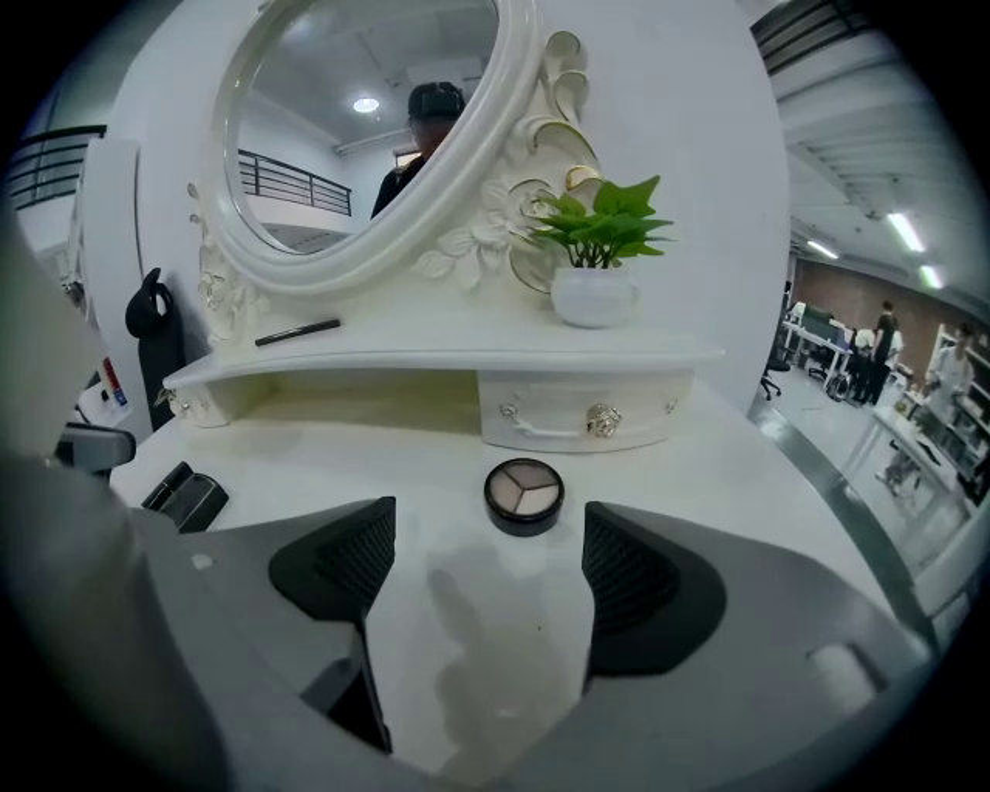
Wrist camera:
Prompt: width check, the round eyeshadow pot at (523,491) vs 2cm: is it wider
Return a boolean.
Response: True

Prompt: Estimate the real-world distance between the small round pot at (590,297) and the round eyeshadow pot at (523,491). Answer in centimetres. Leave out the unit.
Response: 13.7

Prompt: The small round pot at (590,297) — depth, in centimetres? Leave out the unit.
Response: 15.2

